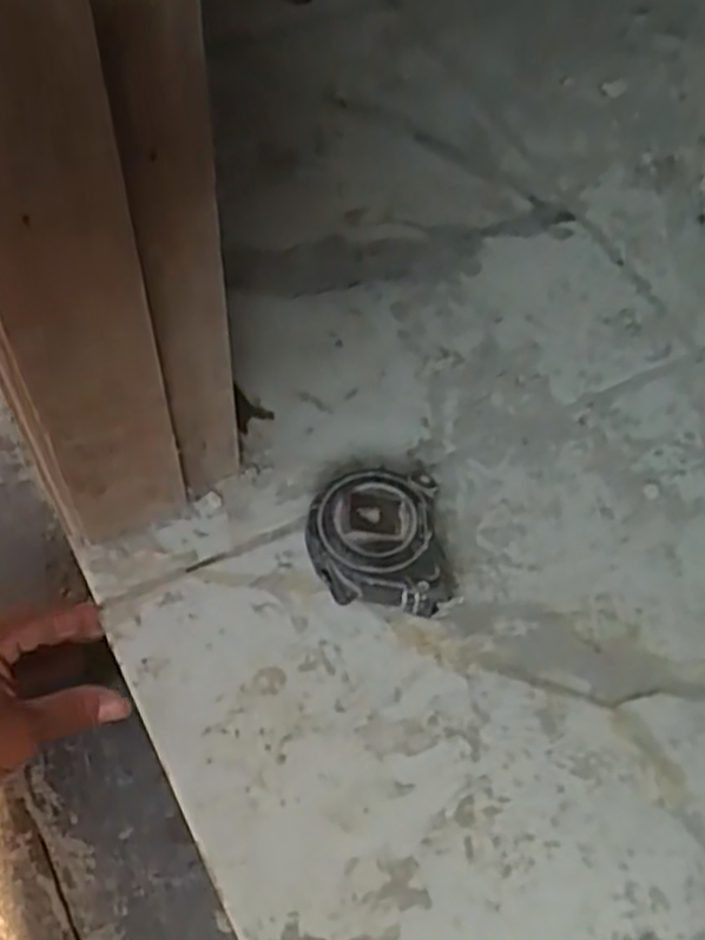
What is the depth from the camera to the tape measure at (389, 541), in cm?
46.2
